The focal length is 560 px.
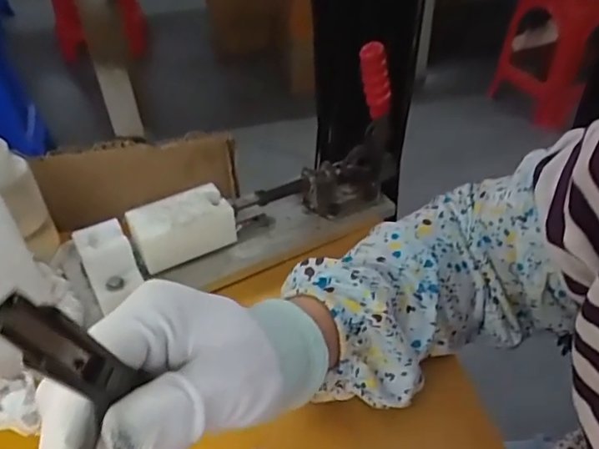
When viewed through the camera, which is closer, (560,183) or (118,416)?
(118,416)

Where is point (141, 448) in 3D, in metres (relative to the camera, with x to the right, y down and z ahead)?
(-0.049, 0.069, 0.171)

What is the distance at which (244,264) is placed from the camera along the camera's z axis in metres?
0.426

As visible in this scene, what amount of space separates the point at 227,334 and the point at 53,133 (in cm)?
177.4

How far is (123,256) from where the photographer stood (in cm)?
38.6

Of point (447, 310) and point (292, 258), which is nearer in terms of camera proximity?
point (447, 310)

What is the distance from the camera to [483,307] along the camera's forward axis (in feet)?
1.179

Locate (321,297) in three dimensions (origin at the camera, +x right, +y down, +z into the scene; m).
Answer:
(0.011, 0.036, 0.278)

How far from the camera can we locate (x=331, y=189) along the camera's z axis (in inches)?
18.34

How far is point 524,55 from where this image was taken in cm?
196.5

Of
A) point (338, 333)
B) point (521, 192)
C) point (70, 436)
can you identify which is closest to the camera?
point (70, 436)

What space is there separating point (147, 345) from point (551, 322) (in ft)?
0.816

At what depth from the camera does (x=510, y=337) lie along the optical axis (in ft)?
1.225

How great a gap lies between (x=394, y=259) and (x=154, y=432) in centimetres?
17.9

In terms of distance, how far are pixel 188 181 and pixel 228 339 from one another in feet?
0.977

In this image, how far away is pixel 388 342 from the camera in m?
0.290

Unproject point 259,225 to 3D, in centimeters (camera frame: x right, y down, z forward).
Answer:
(-3.3, 0.1, 44.9)

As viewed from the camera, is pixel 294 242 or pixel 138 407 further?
pixel 294 242

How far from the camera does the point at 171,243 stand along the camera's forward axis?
1.294 feet

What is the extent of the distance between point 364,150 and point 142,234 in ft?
0.640

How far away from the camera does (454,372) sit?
0.349 meters

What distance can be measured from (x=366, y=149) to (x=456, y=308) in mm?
175

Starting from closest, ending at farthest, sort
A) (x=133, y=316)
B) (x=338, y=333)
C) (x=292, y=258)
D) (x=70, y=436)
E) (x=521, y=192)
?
(x=70, y=436) → (x=133, y=316) → (x=338, y=333) → (x=521, y=192) → (x=292, y=258)
